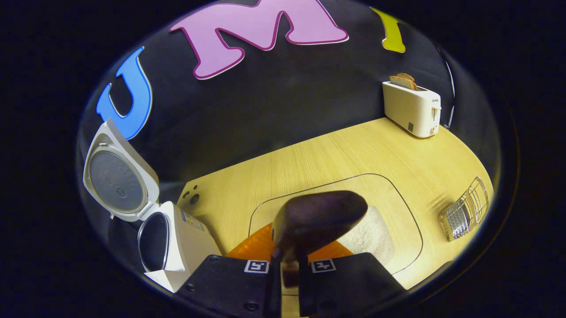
Say the depth of the white rice at <367, 231>. In cm, please. -> I'd estimate 17.6 centimetres.
Is it the case that the dark wooden spoon at <318, 221> is closer to the camera than the wooden table at <332, 155>? True or false? -> true
Between the spot at pixel <378, 163> and the spot at pixel <170, 215>, which is nearer the lens? -> The spot at pixel <170, 215> sits closer.
farther from camera: the spot at pixel <315, 82> than the spot at pixel <362, 96>? True or false? -> false
How far from the camera would you say the spot at pixel <278, 157> is? In cm, please. -> Estimated at 47.8 centimetres.
am i right that the spot at pixel <366, 151> is further from camera than the spot at pixel <172, 189>
True or false? -> false
